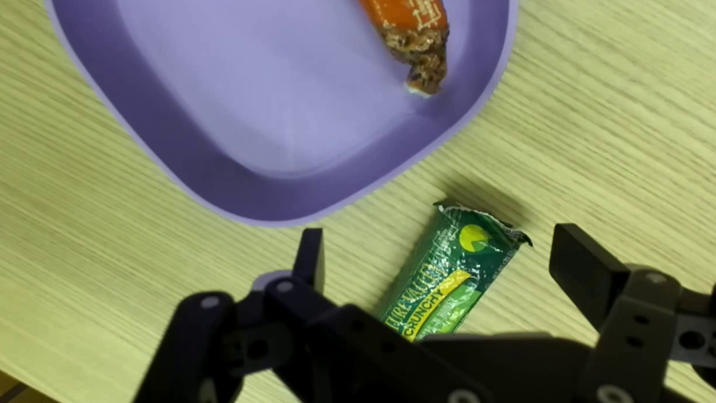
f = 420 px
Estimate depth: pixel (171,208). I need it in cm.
Around 25.6 cm

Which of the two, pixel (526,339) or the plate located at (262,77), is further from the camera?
The plate located at (262,77)

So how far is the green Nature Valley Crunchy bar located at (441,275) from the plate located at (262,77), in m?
Around 0.135 m

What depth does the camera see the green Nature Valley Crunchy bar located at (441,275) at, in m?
Around 0.215 m

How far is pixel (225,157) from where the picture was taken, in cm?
Around 23.1 cm

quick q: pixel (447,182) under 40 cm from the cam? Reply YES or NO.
YES

